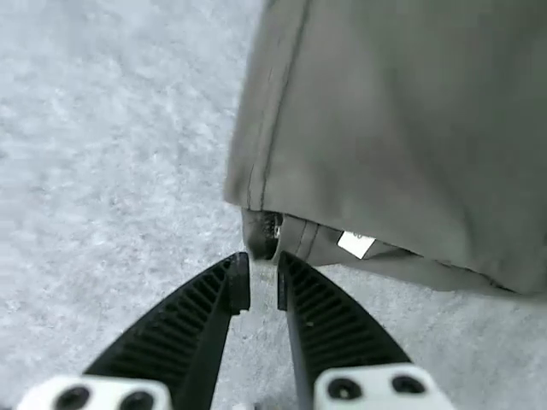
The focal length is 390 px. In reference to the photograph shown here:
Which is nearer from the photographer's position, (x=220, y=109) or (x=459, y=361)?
(x=220, y=109)

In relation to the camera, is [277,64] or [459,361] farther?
[459,361]

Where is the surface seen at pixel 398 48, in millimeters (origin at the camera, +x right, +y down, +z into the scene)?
(59, -65, 168)

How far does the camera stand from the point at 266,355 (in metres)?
0.241

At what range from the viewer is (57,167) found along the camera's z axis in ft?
0.615

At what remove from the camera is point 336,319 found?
9.4cm

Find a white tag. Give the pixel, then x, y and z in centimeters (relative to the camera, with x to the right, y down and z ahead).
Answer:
(355,244), at (4.8, 2.3, 20.4)

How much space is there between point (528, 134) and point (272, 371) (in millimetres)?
194

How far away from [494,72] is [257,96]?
4.15 inches

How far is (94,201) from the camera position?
195 millimetres

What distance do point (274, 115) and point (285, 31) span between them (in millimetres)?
35

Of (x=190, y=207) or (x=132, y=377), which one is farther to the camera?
(x=190, y=207)

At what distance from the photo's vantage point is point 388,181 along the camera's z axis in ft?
0.633

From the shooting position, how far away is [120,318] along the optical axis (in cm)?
22.6

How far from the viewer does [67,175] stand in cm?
18.9

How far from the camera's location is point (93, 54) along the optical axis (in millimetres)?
168

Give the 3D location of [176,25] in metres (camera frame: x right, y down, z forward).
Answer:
(-0.036, -0.073, 0.164)

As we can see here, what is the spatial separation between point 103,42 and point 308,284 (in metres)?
0.133
